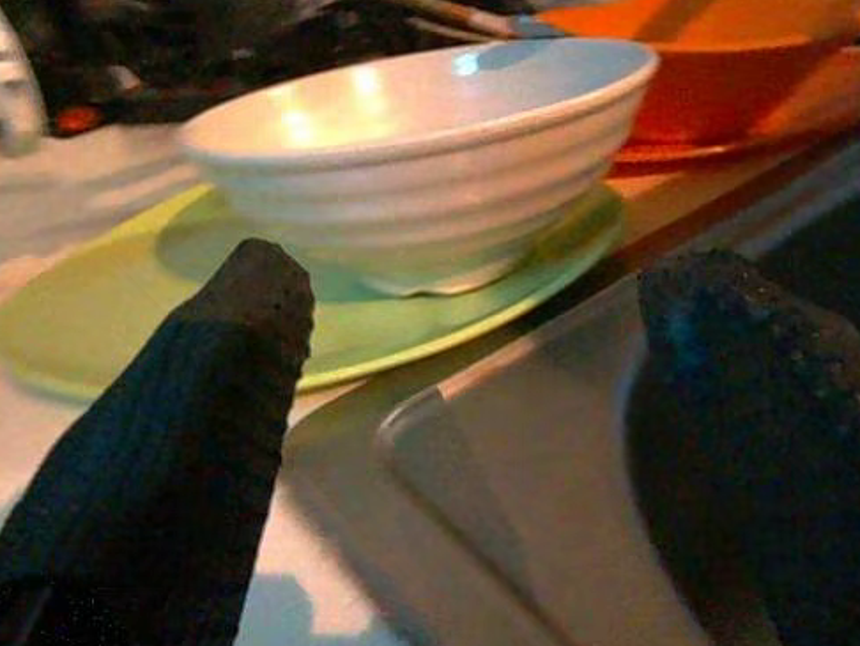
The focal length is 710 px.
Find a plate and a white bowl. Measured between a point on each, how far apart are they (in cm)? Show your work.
Plate: pixel (843, 92), depth ≈ 34.8 cm
White bowl: pixel (413, 172), depth ≈ 17.9 cm
Offset across the image ≈ 21.1 cm
Depth offset = 34.8 − 17.9 = 16.9 cm
Distance = √(offset across the image² + depth offset²) = √(21.1² + 16.9²) = 27.0 cm
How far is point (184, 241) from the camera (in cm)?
32.1
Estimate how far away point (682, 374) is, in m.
0.09
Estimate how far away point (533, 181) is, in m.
0.19
